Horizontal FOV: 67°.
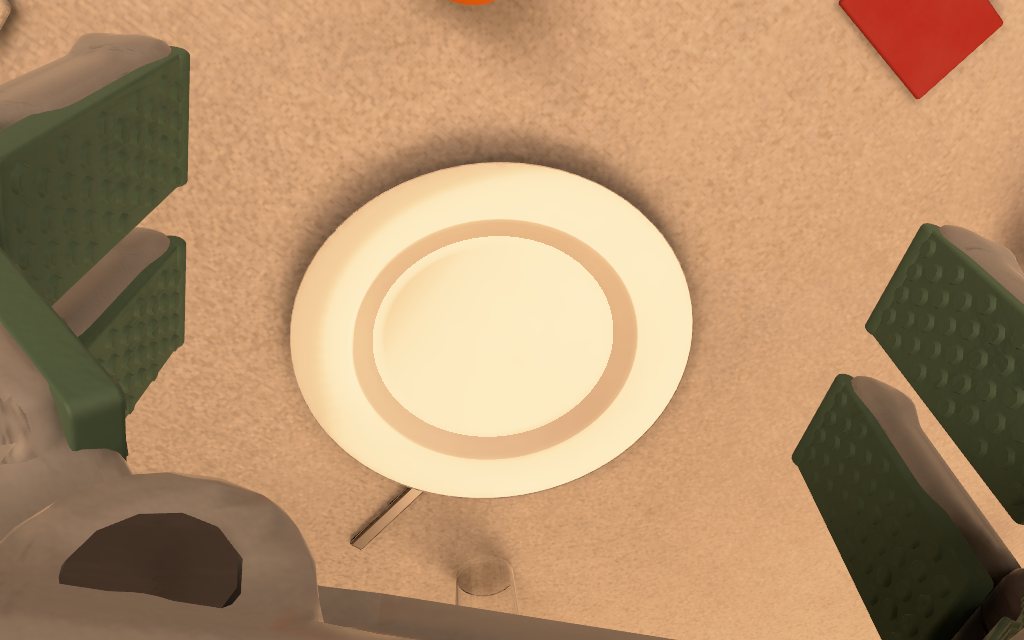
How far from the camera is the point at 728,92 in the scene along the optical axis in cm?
54.3

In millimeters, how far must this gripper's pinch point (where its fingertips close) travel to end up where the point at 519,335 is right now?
501

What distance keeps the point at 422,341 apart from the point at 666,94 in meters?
0.264

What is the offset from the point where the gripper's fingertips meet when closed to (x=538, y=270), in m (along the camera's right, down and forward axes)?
(0.016, -0.032, 0.470)

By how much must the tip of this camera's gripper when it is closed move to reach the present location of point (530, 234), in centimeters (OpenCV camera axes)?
(1.0, -5.7, 44.9)

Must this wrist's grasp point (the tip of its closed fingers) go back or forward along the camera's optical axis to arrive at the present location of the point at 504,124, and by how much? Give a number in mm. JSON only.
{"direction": "forward", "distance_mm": 412}

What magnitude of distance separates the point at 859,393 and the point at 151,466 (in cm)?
66.8

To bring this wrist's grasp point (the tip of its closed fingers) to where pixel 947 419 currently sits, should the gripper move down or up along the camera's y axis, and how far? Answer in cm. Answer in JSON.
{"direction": "down", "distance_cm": 2.0}

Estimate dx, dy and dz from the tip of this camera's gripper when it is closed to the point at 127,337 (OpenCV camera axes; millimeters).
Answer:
(-57, 9, -21)

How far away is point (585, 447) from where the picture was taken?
68.6cm

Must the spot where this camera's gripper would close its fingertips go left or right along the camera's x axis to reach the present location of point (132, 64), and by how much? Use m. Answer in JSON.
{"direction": "left", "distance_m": 0.052}

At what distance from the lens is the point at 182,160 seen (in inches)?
4.52

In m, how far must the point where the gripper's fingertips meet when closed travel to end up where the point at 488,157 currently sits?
0.438

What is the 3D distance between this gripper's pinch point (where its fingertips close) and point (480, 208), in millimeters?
434

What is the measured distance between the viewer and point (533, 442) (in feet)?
2.245

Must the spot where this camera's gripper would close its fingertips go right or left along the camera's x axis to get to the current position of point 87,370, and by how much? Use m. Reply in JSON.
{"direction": "left", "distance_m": 0.031}

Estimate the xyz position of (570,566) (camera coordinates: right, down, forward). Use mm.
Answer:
(60, 251, 793)

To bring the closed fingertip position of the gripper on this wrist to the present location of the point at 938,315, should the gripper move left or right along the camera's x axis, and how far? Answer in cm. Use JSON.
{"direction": "right", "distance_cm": 5.9}

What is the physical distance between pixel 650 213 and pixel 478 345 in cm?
17.2

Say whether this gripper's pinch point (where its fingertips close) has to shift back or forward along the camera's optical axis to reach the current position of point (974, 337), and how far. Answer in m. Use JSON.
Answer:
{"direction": "back", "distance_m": 0.022}
